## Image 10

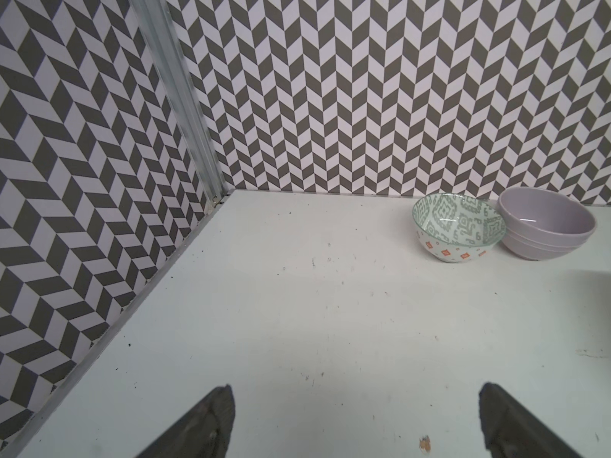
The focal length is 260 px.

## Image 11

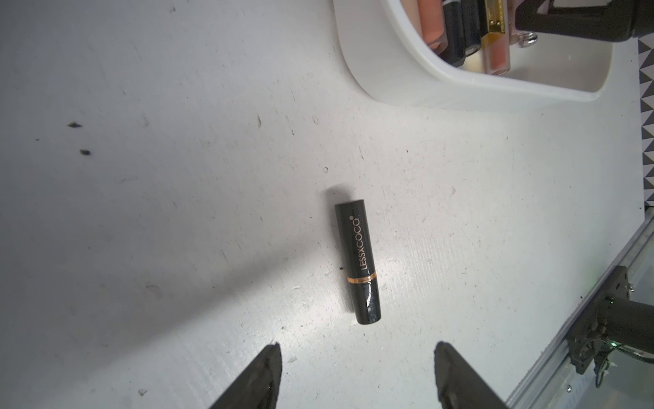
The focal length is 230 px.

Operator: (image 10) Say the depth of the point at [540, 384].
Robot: 20.2 cm
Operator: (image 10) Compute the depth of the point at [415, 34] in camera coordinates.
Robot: 37.2 cm
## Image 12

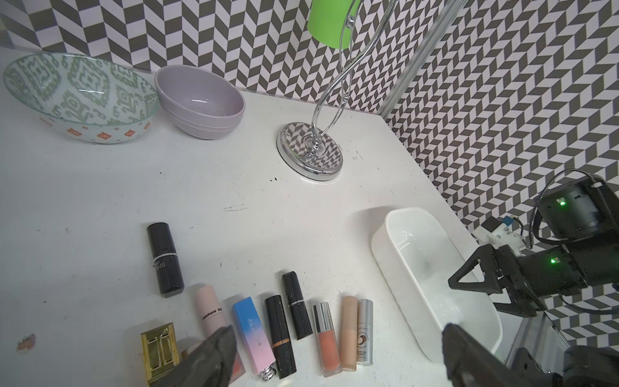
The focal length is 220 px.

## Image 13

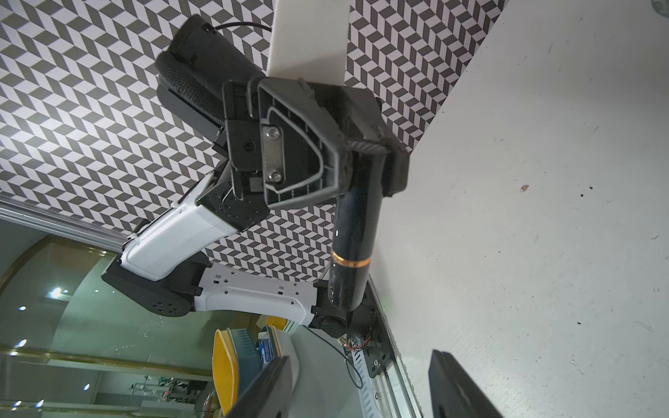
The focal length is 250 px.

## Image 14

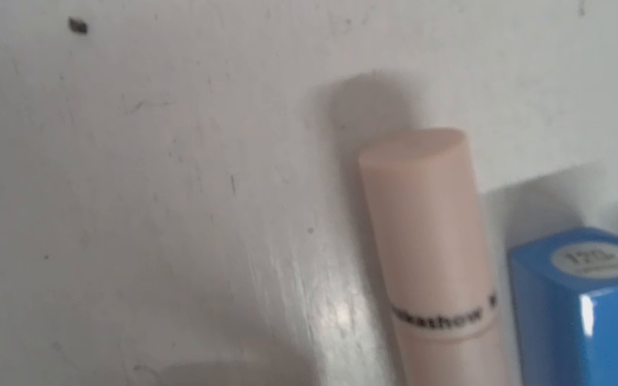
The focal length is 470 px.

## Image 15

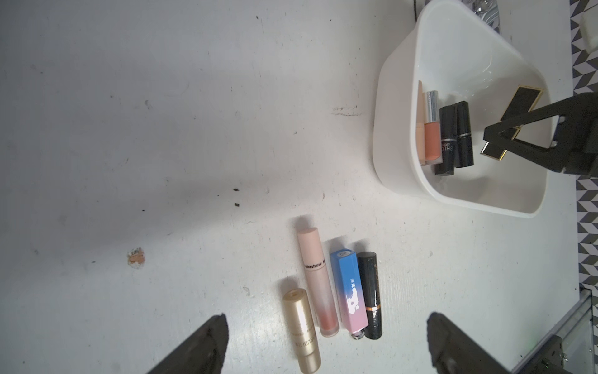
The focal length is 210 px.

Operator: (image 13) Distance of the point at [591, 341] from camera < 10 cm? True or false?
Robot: False
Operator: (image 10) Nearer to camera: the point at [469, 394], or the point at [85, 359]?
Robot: The point at [469, 394]
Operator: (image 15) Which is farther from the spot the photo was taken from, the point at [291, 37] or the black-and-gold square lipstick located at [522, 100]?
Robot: The black-and-gold square lipstick located at [522, 100]
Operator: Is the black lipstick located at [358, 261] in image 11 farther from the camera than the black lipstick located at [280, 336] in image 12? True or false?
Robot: False
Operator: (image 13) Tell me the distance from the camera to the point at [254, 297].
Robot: 41.6 cm
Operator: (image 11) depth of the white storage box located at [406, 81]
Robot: 12.8 cm
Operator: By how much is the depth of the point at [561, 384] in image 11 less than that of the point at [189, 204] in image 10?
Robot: 20.6 cm
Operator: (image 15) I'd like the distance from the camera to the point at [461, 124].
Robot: 26.6 cm
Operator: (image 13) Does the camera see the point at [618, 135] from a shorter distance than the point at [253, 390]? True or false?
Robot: False
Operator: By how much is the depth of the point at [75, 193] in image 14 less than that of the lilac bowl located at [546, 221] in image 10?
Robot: 26.6 cm
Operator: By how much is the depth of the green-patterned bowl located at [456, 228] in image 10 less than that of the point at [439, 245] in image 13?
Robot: 6.0 cm
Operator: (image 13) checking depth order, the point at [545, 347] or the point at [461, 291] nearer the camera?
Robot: The point at [545, 347]
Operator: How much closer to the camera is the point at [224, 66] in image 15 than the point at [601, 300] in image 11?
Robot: 19.7 cm
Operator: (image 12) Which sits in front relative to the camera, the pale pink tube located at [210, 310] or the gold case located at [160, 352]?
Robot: The gold case
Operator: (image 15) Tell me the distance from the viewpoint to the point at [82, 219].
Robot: 13.2 cm
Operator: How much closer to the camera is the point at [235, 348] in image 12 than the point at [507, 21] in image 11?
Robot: 11.0 cm
